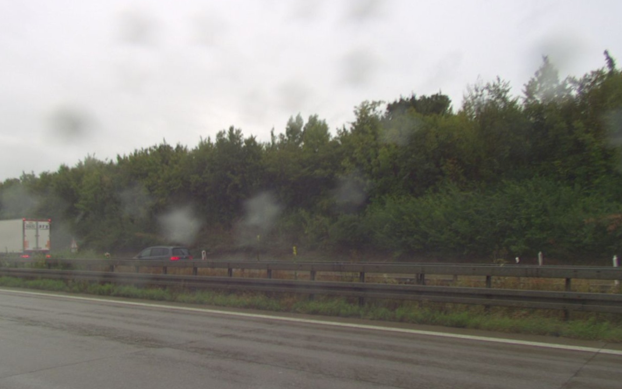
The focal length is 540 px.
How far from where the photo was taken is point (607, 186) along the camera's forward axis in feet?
110

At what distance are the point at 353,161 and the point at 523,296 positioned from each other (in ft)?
110

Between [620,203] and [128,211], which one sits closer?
[620,203]

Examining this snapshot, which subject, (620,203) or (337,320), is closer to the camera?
(337,320)

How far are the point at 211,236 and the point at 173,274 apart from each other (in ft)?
117

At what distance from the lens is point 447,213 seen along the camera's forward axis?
3597cm

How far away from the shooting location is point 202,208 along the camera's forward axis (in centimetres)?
5340

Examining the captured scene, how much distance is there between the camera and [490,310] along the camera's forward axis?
1037cm

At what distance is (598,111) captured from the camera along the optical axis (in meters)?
36.6

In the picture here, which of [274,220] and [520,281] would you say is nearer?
[520,281]

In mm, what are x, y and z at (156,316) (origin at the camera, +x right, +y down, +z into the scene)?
(-3295, 2530, 10994)

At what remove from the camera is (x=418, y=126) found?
39.7 meters

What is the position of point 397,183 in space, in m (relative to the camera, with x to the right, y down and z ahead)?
(6.31, -0.72, 41.71)

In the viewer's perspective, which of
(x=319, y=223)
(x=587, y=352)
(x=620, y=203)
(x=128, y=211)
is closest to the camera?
(x=587, y=352)

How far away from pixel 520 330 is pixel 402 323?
6.85 feet

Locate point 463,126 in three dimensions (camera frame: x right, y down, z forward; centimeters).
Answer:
(1006, -438, 3863)

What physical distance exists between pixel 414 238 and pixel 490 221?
16.0 ft

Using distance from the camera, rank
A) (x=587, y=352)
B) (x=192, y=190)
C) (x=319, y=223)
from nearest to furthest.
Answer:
(x=587, y=352) → (x=319, y=223) → (x=192, y=190)

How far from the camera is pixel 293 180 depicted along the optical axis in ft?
148

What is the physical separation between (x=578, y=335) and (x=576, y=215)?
25284 millimetres

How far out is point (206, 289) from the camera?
1556 centimetres

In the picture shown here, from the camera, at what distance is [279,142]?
175ft

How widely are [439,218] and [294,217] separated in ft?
43.1
